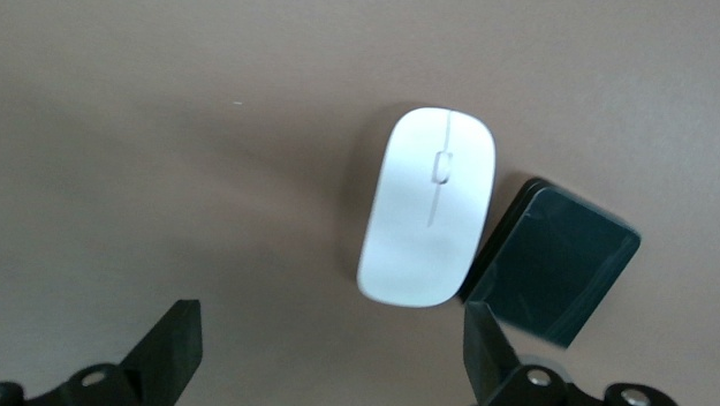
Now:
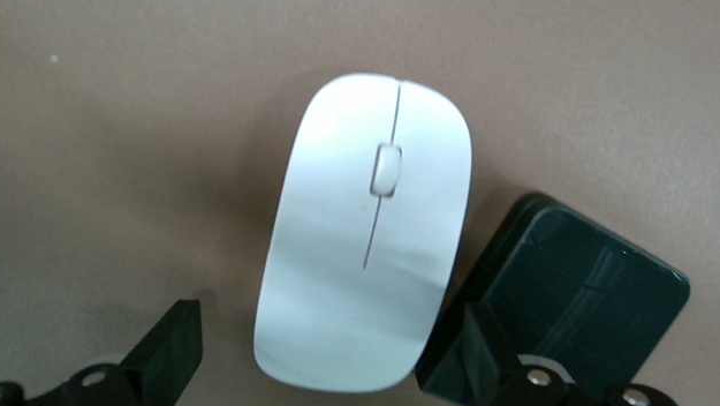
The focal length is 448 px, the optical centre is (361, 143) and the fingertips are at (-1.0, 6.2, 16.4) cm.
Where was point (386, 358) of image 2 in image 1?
[439, 285]
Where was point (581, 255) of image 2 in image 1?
[565, 221]
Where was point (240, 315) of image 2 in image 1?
[347, 254]
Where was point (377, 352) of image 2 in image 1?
[433, 281]
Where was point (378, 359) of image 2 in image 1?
[434, 285]
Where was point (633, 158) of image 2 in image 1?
[604, 152]
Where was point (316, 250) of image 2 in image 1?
[399, 216]
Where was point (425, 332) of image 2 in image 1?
[465, 268]
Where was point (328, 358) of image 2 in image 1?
[405, 282]
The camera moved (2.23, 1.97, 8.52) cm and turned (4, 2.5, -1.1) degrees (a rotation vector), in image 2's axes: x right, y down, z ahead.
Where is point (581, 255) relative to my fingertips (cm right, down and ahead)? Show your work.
In image 1: (565, 221)
Lens distortion: small
With the camera's turn undone = (565, 221) rotated by (-4, -2.5, 1.1) degrees = (543, 256)
Shift in x = 543 - 581 = -38 px
Pixels from centre = 543 - 361 = 182 px
Depth = (focal length * move right - pixels from centre * move ahead) / shift = (448 * 2.23 - 182 * 8.52) / (-38) = (999.04 - 1550.64) / (-38) = -551.6 / (-38) = 14.5 cm
Right of the camera = (x - centre x) * depth / focal length = (581 - 361) * 14.5 / 448 = 7.1 cm
Down from the camera = (y - centre y) * depth / focal length = (255 - 143) * 14.5 / 448 = 3.6 cm
From the fingertips = (right, down, depth) - fingertips = (7.1, 3.6, 14.5) - (-1.0, 6.2, 16.4) = (8.1, -2.6, -1.9) cm
Between the fingers? no
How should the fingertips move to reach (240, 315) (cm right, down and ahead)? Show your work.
In image 1: (347, 254)
Lens distortion: small
With the camera's turn undone = (347, 254) rotated by (-4, -2.5, 1.1) degrees = (324, 288)
Shift in x = 324 - 240 = 84 px
Pixels from centre = 324 - 361 = -37 px
Depth = (focal length * move right - pixels from centre * move ahead) / shift = (448 * 2.23 - (-37) * 8.52) / 84 = (999.04 - (-315.24)) / 84 = 1314.28 / 84 = 15.6 cm
Right of the camera = (x - centre x) * depth / focal length = (240 - 361) * 15.6 / 448 = -4.2 cm
Down from the camera = (y - centre y) * depth / focal length = (315 - 143) * 15.6 / 448 = 6.0 cm
From the fingertips = (right, down, depth) - fingertips = (-4.2, 6.0, 15.6) - (-1.0, 6.2, 16.4) = (-3.2, -0.2, -0.8) cm
Between the fingers? maybe
